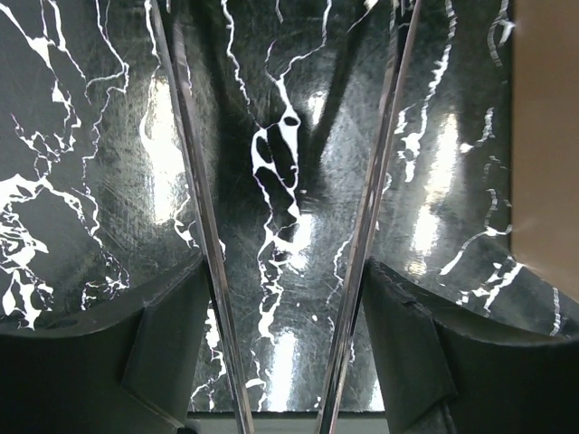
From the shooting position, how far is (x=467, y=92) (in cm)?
18.2

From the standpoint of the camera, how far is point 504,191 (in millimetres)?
204

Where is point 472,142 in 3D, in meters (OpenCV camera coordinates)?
(0.099, -0.043, 0.192)

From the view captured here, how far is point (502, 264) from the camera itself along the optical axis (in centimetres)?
22.3

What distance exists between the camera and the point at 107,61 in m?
0.159

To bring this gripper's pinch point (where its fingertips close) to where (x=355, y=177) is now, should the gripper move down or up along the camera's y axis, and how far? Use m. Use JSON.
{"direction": "up", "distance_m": 0.043}

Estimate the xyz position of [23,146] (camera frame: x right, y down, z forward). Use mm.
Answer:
(-129, -36, 168)

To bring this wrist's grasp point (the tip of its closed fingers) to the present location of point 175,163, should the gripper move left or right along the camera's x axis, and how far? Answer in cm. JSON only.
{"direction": "left", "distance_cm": 5.6}

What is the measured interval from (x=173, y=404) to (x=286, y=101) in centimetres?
13.7

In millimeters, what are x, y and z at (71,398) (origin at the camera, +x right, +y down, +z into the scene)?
(-36, 30, 58)

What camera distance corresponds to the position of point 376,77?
17.4 cm

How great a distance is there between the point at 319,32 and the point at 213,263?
13.2 cm

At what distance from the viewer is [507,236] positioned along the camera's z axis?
21.6 centimetres

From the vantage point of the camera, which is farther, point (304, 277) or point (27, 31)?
point (304, 277)

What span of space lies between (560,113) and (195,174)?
0.571 feet

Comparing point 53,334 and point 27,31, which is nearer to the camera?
point 53,334

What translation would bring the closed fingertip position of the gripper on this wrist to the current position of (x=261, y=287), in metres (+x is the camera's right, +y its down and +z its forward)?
(-0.016, 0.020, 0.061)

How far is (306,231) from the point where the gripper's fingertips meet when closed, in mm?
54

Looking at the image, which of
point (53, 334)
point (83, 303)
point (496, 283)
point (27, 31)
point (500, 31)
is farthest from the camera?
point (496, 283)

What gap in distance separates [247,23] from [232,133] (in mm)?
50

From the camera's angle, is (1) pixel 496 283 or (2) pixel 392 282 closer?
(2) pixel 392 282

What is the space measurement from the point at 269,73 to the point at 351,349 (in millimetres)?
177

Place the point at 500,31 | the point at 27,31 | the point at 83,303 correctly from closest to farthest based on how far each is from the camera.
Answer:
the point at 27,31
the point at 500,31
the point at 83,303

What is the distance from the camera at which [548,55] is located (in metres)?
0.157

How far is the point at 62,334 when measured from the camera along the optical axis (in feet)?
0.206

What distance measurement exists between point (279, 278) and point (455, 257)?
110mm

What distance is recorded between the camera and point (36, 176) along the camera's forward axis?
0.174m
